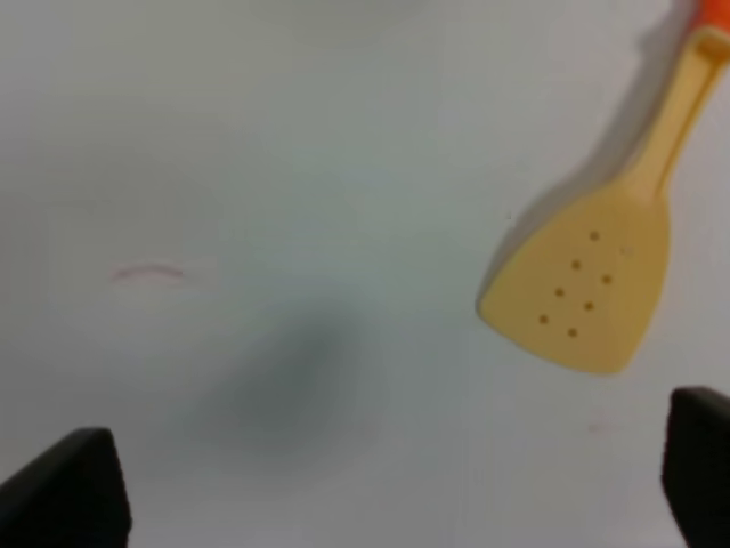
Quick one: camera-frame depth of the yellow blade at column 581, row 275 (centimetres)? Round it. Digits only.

22

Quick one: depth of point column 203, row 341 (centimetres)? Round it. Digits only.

24

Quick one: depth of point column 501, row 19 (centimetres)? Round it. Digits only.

22

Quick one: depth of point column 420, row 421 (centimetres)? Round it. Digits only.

24

